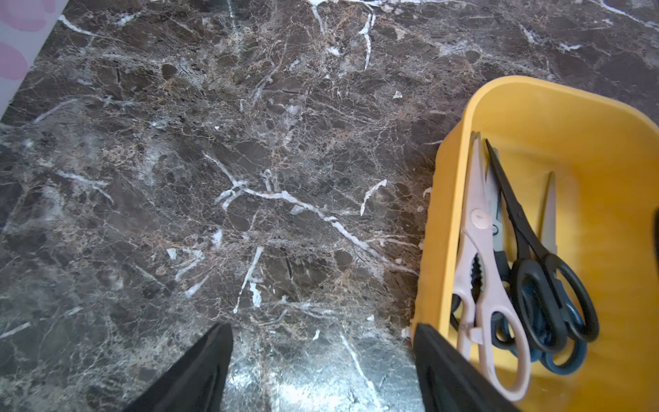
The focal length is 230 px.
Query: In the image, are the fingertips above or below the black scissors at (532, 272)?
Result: The fingertips appear below the black scissors at (532, 272) in the image.
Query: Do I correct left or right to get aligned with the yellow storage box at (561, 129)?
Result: Right for the yellow storage box at (561, 129).
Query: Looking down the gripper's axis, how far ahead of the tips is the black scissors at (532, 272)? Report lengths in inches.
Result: 3.3 inches from the fingertips.
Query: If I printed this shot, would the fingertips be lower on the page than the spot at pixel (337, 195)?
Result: Yes.
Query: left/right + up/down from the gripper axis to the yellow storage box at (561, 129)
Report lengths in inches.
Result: Move 8.4 inches right and 2.0 inches up.
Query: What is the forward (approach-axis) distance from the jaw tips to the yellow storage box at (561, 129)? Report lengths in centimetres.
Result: Approx. 14.8 centimetres.
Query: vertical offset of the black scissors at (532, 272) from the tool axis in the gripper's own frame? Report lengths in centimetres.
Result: You'd move 4.3 centimetres down.
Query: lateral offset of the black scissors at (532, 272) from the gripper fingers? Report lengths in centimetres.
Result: Approximately 17.2 centimetres right.
